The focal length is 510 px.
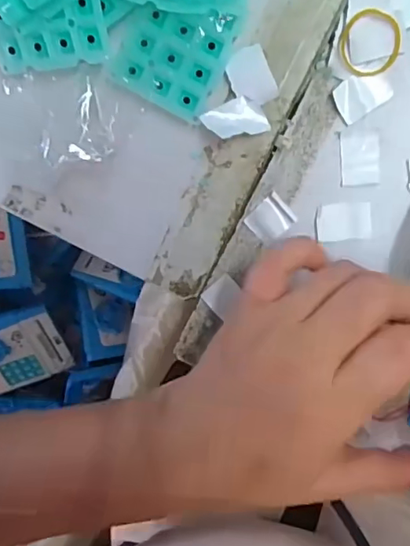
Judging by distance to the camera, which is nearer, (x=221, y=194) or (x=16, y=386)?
(x=221, y=194)

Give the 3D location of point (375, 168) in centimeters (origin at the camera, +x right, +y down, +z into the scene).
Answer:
(9.2, -5.6, 26.1)

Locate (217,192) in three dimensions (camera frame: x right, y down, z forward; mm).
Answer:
(9, -42, 269)

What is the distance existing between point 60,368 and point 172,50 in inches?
27.72

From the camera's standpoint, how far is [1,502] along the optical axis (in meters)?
0.27

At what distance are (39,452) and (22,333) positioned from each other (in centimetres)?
59.4

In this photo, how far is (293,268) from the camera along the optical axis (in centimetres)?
23.1

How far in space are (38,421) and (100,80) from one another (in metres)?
0.17

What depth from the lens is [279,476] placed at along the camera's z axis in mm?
208

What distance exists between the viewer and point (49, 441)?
0.27 m

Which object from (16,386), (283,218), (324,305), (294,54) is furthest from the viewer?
(16,386)

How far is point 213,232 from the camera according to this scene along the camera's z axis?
0.27m

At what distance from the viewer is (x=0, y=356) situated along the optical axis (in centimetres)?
83.7

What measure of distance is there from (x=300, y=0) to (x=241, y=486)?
0.742 feet

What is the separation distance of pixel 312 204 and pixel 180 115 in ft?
0.27

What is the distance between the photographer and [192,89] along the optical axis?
0.26m

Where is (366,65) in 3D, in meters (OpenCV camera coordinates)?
(0.083, -0.106, 0.251)

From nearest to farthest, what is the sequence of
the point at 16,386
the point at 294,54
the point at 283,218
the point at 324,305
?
the point at 324,305 → the point at 294,54 → the point at 283,218 → the point at 16,386

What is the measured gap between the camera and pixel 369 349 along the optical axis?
0.19m

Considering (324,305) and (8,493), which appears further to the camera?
(8,493)

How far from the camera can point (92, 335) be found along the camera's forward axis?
0.83 m

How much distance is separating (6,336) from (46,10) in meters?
0.65

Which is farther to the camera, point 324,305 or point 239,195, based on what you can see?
point 239,195
